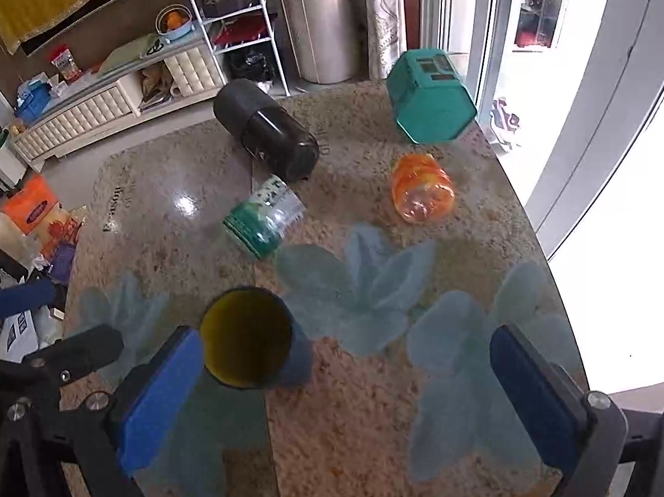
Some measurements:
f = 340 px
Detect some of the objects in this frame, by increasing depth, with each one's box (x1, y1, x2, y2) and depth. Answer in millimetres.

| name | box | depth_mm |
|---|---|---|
| orange plastic jar | [391, 153, 455, 223] | 340 |
| teal plastic container | [386, 48, 477, 144] | 383 |
| black cylindrical bottle | [213, 79, 319, 182] | 389 |

